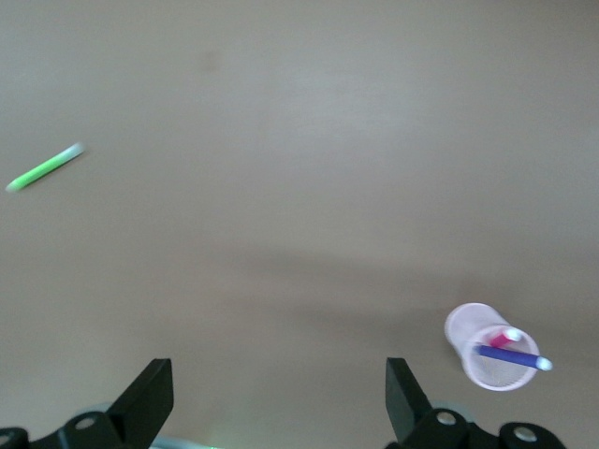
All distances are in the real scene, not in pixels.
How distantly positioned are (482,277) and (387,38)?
37.2 centimetres

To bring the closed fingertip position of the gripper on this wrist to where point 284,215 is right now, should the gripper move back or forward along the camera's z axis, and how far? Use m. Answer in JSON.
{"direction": "forward", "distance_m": 0.392}

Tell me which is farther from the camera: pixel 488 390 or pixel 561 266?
pixel 488 390

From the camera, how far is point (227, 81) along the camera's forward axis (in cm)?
53.1

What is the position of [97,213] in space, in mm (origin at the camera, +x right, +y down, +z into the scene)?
(-331, -24, 584)

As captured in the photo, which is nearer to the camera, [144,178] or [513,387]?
[513,387]

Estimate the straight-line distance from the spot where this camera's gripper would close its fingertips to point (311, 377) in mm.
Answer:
468

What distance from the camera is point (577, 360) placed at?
1.801 feet

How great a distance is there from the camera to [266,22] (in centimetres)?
51.3

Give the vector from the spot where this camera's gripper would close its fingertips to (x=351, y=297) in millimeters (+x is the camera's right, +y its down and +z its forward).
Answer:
(87, 46, 402)

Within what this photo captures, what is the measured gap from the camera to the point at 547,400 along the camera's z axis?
564 mm

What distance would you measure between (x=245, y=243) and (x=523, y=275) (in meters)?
0.42

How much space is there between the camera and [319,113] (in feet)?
1.73

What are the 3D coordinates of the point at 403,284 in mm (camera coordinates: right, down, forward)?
(155, 86, 555)

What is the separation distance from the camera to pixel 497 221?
52.8cm

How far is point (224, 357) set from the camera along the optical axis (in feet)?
1.98

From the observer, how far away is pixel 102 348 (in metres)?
0.62

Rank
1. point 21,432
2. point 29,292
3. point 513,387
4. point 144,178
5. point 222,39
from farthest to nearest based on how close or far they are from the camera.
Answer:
point 29,292
point 144,178
point 222,39
point 513,387
point 21,432

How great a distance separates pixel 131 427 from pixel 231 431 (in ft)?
1.94

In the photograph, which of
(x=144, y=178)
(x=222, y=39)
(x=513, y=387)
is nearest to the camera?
(x=513, y=387)

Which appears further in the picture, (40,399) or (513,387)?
(40,399)

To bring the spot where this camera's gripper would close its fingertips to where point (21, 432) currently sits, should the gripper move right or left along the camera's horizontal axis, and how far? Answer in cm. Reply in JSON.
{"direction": "left", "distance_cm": 6.6}

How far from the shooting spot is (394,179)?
532 millimetres

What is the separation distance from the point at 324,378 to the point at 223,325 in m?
0.19

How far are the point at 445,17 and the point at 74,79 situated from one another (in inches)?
21.71

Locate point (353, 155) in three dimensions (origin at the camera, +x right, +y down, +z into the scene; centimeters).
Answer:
(7.5, -10.7, 53.2)

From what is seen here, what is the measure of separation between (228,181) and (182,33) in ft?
0.74
